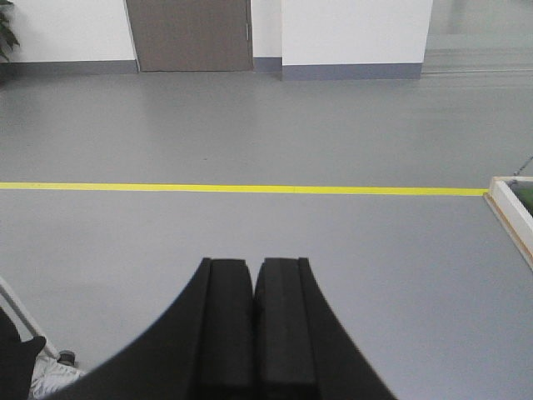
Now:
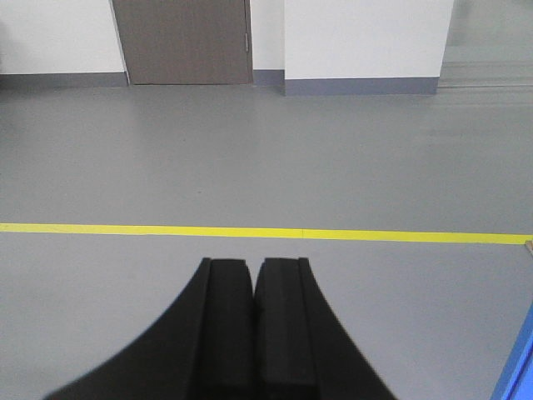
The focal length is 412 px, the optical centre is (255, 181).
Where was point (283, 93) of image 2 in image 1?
[281, 78]
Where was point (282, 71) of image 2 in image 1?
[280, 58]
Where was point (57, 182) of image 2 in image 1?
[79, 152]
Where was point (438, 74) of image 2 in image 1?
[421, 60]
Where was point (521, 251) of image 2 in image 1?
[480, 201]
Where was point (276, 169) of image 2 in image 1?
[273, 141]
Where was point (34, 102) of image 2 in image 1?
[53, 87]
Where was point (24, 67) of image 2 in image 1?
[43, 55]
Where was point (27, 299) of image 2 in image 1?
[62, 238]
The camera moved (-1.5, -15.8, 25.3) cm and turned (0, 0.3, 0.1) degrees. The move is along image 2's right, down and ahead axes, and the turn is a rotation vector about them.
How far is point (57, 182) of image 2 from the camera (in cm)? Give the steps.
In image 1: (79, 152)
Lens distortion: small
With the camera's turn undone = (79, 152) rotated by (0, -0.3, -0.1) degrees = (76, 152)
Shift in y = 152 - 182 = -30 px
Pixels from centre = 152 - 181 = -29 px
Depth = (focal length * move down - pixels from centre * move ahead) / shift = (412 * (-15.8) - (-29) * 25.3) / (-30) = (-6509.6 - (-733.7)) / (-30) = -5775.9 / (-30) = 192.5 cm
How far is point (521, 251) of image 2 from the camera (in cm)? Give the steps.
In image 1: (480, 201)
Lens distortion: small
With the camera's turn undone = (480, 201) rotated by (0, -0.3, -0.1) degrees = (477, 201)
Shift in y = 201 - 251 = -50 px
Pixels from centre = 201 - 181 = 20 px
Depth = (focal length * move down - pixels from centre * move ahead) / shift = (412 * (-15.8) - 20 * 25.3) / (-50) = (-6509.6 - 506) / (-50) = -7015.6 / (-50) = 140.3 cm
